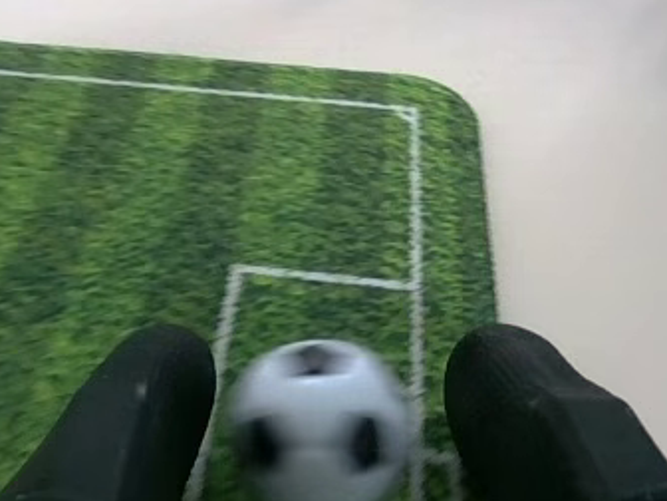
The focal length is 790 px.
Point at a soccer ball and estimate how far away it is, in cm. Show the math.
Position in the image: (318, 412)
Opposite edges: (233, 431), (409, 431)
Apparent span = 409 − 233 = 176 px
True span ≈ 2.2 cm
Depth = focal length × true span / apparent span = 790 × 2.2 / 176 = 9.9 cm
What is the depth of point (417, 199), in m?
0.155
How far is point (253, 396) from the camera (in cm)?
9.4
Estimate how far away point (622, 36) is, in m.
0.201
